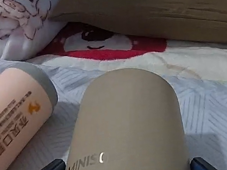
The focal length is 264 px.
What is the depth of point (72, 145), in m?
0.130
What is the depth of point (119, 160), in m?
0.109
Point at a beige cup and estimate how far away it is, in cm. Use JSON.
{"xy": [127, 141], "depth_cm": 11.6}
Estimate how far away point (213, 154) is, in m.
0.208
